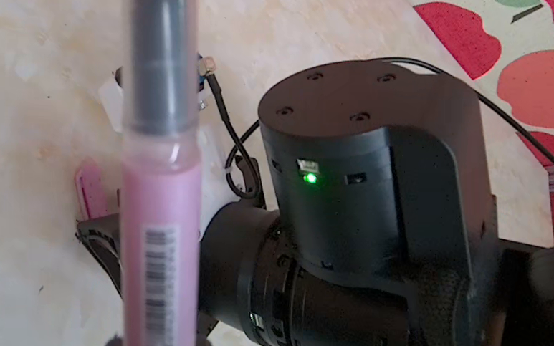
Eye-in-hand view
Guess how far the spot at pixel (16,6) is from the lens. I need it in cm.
Roughly 29.2 centimetres.

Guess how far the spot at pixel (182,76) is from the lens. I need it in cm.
Roughly 6.1 centimetres.

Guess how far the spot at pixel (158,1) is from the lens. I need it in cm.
Roughly 5.6 centimetres.

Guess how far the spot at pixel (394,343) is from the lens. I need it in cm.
Roughly 20.4 centimetres.

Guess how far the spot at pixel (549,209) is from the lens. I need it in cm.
Roughly 100.9 centimetres.

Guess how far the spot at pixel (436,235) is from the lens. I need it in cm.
Roughly 17.5 centimetres.

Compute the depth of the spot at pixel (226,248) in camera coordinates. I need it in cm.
About 24.4 centimetres from the camera.

